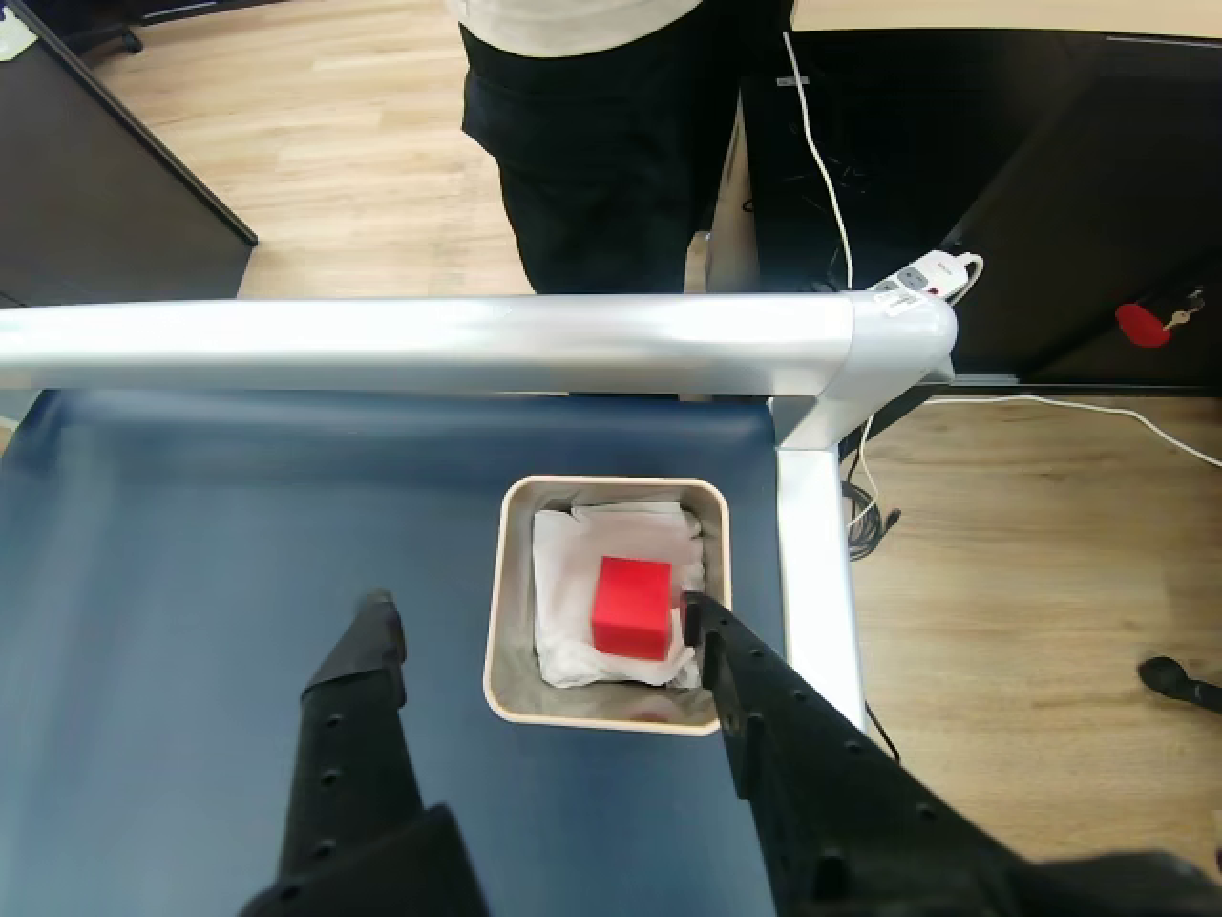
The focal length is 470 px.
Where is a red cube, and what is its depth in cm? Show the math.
Position in the image: (634, 604)
Edges: (627, 658), (639, 561)
Size in pixels = sqrt((639 - 627)**2 + (658 - 561)**2) = 98 px
Physical size ~ 3.3 cm
Distance = focal length * physical size / size in pixels = 470 * 3.3 / 98 = 15.8 cm
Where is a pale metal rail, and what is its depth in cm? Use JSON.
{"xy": [422, 344], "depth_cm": 16.4}
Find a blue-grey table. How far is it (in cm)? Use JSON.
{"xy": [193, 575], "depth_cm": 24.4}
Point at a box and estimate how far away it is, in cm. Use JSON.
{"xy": [506, 612], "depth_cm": 15.9}
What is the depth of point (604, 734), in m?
0.208
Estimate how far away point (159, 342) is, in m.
0.180
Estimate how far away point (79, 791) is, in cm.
21.9
